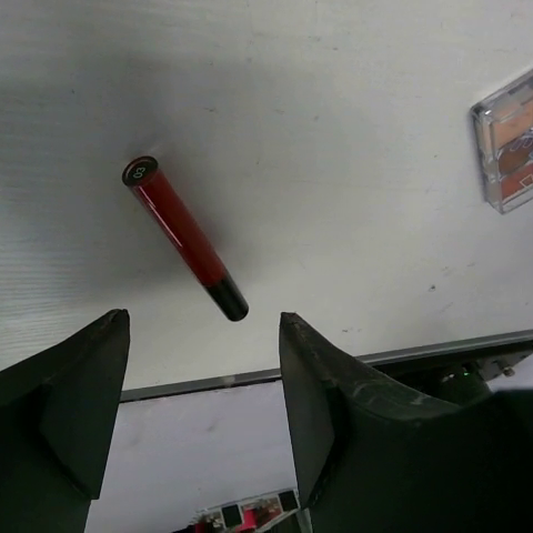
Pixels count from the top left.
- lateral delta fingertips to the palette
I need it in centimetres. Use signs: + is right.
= +13.0
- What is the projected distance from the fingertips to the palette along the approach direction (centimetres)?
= 7.5
